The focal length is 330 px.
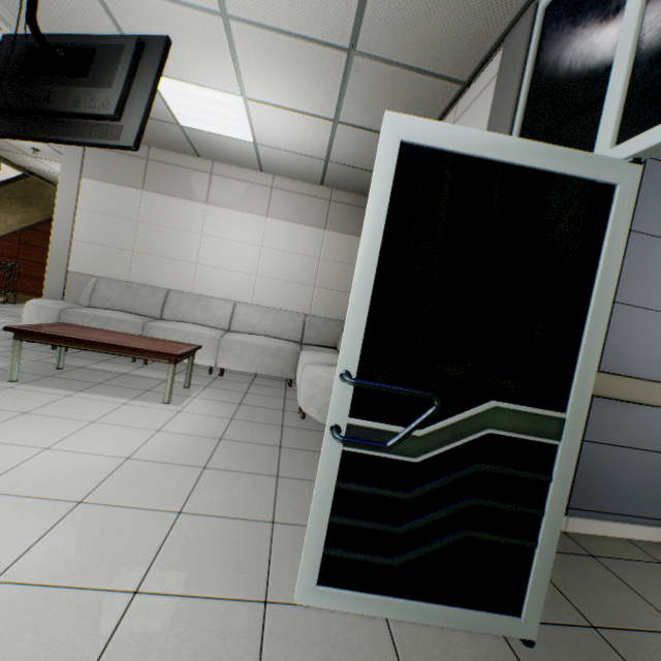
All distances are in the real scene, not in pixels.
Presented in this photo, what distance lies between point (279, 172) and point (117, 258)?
9.77 ft

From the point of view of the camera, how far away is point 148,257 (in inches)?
213

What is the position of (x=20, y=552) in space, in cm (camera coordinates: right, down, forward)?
(-128, 91, 136)

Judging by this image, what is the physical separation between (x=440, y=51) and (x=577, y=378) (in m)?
2.59

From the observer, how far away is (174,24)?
2709 millimetres

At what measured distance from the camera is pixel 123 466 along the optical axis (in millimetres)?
2105

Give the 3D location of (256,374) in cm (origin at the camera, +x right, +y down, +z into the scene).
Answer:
(-121, 72, 541)

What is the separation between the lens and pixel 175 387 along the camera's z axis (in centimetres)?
391

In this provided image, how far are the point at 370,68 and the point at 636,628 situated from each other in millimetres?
3981

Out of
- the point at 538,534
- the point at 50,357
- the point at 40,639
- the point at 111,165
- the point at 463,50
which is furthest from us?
the point at 111,165

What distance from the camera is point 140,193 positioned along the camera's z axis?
5.33 m

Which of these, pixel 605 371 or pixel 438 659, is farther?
pixel 605 371

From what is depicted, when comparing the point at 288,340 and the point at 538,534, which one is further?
the point at 288,340

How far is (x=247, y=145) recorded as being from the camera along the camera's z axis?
15.1 feet

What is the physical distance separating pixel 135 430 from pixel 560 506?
9.20 feet

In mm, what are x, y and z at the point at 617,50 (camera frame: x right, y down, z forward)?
(1209, -1183, 1395)

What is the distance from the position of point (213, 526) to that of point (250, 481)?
0.49 m

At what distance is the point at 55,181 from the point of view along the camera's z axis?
8.63 metres

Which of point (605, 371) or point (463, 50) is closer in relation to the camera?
point (605, 371)

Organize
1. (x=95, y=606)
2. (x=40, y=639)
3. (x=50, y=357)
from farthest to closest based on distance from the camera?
1. (x=50, y=357)
2. (x=95, y=606)
3. (x=40, y=639)

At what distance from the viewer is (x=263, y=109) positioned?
3.69m

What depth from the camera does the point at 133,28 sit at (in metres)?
2.83

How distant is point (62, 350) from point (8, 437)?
74.9 inches
